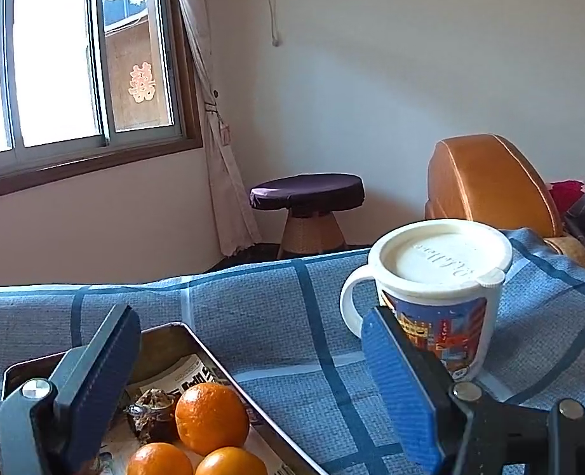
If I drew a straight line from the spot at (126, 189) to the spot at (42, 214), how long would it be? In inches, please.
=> Roughly 19.7 inches.
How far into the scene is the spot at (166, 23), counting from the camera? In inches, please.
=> Estimated at 77.6 inches.
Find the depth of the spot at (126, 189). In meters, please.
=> About 1.720 meters from the camera.
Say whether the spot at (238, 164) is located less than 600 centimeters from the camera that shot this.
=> Yes.
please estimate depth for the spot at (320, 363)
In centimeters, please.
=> Roughly 30.0 centimeters from the viewpoint.
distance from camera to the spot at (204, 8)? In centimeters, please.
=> Somewhere near 202.3 centimeters.
